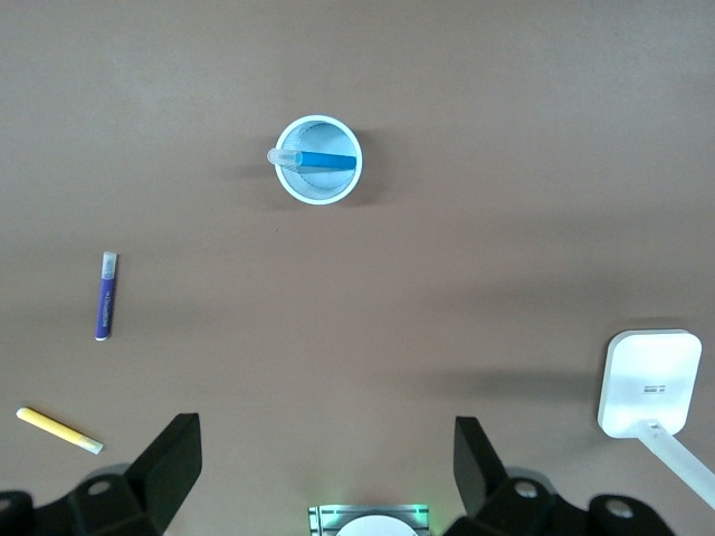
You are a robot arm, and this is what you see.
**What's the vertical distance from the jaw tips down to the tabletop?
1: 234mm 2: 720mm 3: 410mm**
3

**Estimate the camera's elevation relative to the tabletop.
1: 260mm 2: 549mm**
2

